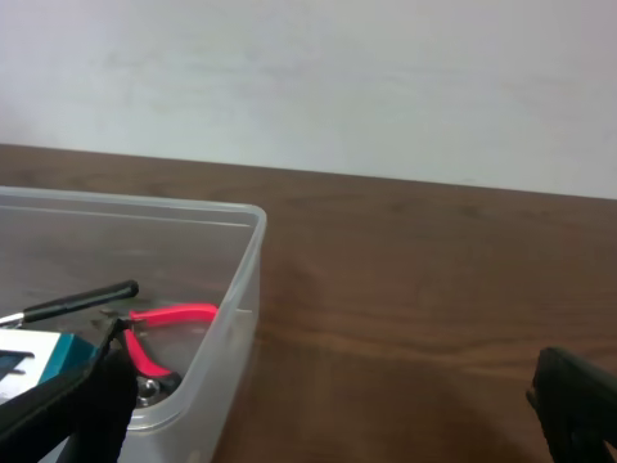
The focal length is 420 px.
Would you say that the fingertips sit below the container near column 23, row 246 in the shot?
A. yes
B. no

A

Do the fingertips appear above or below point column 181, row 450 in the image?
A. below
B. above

B

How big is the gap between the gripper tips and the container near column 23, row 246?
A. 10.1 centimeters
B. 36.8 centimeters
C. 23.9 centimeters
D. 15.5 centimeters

B

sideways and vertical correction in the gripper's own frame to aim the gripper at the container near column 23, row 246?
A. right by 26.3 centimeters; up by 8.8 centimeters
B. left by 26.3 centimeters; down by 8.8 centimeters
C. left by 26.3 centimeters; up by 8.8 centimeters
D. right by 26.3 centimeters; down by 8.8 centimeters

B

